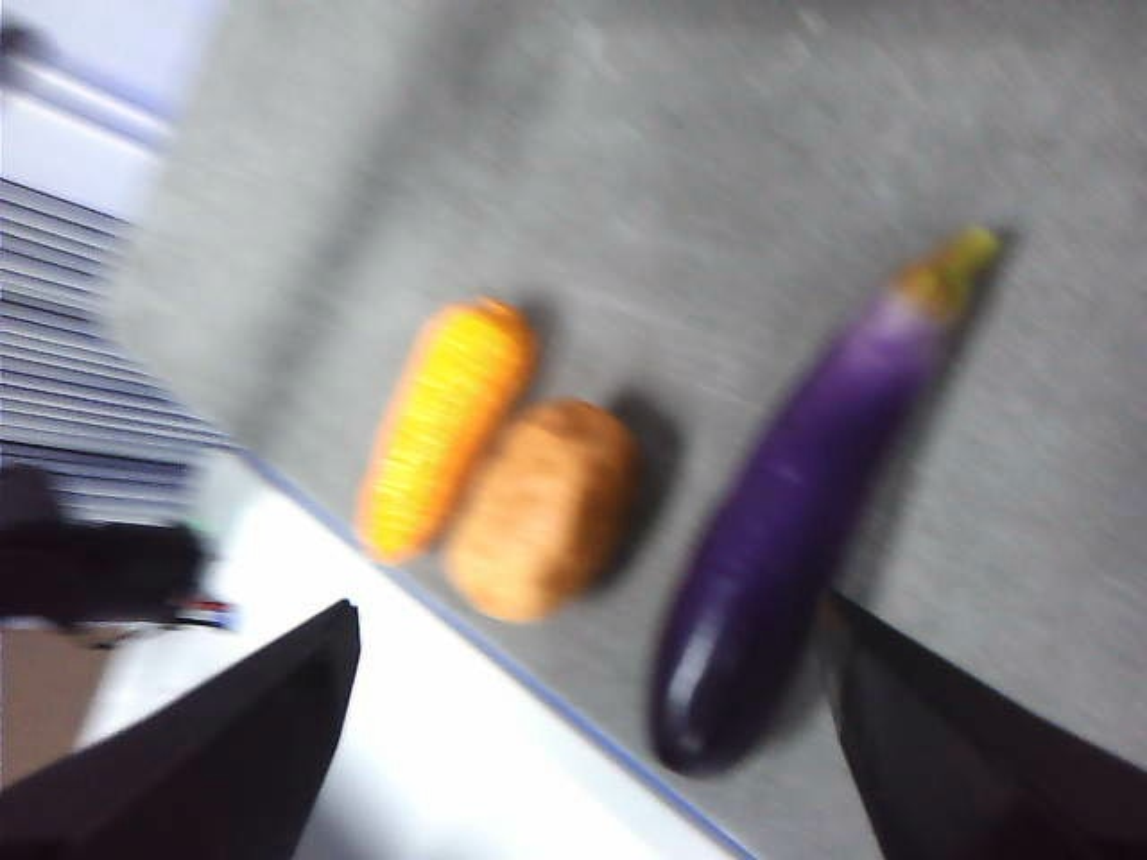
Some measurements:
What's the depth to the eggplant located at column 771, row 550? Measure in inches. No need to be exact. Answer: 10 inches
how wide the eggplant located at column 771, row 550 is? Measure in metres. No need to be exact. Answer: 0.04 metres
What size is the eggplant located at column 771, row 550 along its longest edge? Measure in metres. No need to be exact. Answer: 0.18 metres
